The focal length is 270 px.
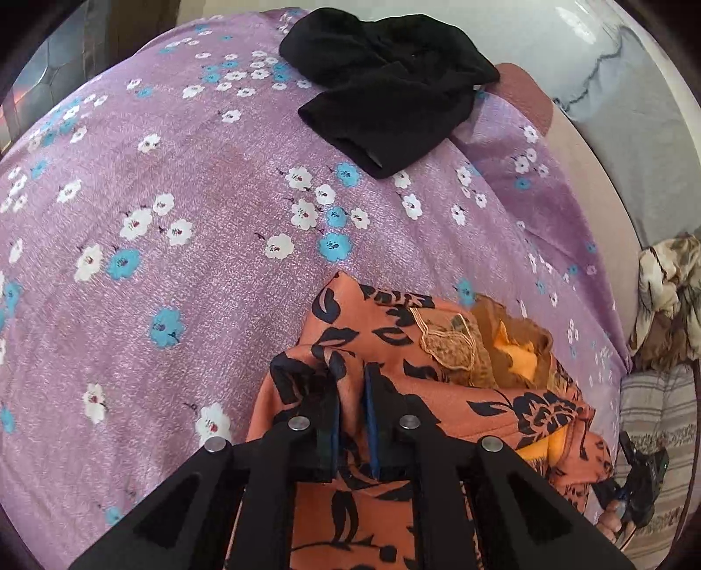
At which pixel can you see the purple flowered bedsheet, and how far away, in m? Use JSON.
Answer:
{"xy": [184, 272], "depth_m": 0.137}

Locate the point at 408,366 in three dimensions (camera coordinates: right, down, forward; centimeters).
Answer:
(3.5, 3.8, 15.2)

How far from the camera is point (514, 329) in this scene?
9.32 inches

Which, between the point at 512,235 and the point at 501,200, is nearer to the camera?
the point at 512,235

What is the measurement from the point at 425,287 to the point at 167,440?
0.684 feet

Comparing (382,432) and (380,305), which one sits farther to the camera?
(380,305)

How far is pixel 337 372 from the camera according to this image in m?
0.097

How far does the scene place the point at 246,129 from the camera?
189 millimetres

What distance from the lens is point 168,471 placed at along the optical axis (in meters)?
0.095

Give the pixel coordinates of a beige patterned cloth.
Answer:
(666,290)

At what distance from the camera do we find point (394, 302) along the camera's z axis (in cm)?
16.8

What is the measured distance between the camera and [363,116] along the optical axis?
0.221 meters

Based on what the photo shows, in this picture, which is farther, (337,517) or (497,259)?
(497,259)

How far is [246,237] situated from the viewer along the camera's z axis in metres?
0.161

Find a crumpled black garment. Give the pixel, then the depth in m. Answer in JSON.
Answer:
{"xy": [390, 97], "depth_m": 0.216}

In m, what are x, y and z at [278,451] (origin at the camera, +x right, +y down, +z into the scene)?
(-0.019, 0.041, 0.063)

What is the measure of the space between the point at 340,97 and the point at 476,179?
0.195 metres

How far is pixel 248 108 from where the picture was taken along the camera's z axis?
0.198 m

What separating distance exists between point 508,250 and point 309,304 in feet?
0.862

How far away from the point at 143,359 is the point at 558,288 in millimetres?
494
